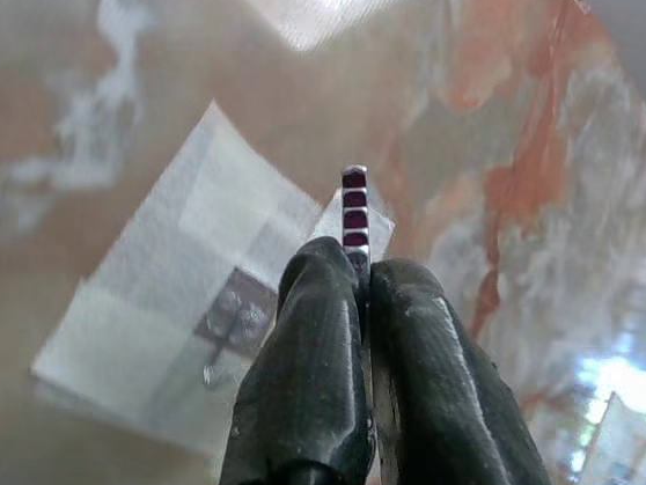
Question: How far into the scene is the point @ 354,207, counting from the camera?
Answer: Somewhere near 4.5 in.

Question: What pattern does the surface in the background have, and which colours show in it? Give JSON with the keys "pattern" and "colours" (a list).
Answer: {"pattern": "marbled, with veins and blotches", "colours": ["brown", "reddish-orange", "white", "grey"]}

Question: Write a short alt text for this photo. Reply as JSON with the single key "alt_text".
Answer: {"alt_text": "Two dark gripper fingers above a blurry marbled surface with pale, paper-like squares lying on it"}

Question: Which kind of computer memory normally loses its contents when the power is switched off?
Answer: RAM

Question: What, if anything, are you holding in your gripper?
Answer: A thin silver strip with dark purple segments

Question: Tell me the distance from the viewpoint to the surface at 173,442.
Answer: I'd say 5.6 in.

